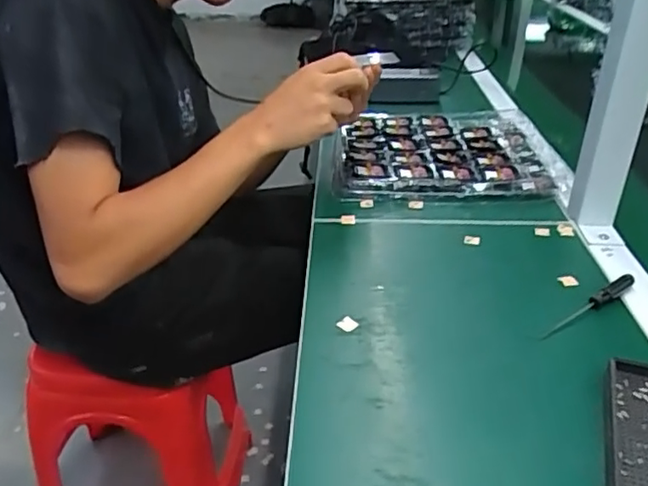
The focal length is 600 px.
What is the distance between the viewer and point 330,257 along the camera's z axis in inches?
26.14

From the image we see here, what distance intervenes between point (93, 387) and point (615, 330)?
28.48 inches

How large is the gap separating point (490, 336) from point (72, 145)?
444 millimetres

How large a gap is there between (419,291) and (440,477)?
0.687 ft

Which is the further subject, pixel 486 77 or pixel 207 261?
pixel 486 77

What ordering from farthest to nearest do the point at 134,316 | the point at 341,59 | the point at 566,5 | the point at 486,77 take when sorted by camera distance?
the point at 566,5, the point at 486,77, the point at 134,316, the point at 341,59

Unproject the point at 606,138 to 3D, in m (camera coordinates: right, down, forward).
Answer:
(0.302, -0.111, 0.641)

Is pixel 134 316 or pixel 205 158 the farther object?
pixel 134 316

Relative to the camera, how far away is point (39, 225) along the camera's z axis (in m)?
0.641

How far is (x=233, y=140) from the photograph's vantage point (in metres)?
0.664

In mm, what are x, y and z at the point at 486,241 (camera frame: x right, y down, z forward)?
(179, -1, 665)

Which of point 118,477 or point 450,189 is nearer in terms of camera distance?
point 450,189

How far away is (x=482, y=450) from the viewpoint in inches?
16.29

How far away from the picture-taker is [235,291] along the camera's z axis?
2.920 ft

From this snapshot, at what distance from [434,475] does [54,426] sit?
763mm

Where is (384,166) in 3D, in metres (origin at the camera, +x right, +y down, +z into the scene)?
(0.079, -0.099, 0.786)

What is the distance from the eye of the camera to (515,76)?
2547mm

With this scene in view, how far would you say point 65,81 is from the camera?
607 mm

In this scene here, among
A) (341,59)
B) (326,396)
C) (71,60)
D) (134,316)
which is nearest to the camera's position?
(326,396)

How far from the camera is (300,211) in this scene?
1026mm

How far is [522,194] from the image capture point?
74.3 centimetres

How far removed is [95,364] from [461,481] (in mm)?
626

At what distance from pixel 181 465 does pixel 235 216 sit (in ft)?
1.425
